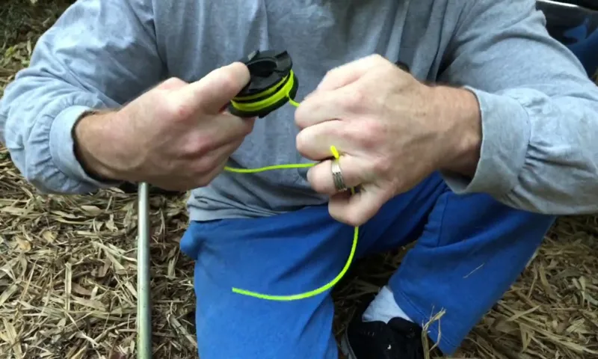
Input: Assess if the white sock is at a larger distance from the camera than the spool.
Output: Yes.
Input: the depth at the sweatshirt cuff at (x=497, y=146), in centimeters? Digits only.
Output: 91.6
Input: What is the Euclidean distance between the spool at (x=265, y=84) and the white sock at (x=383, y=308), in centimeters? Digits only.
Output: 47.0
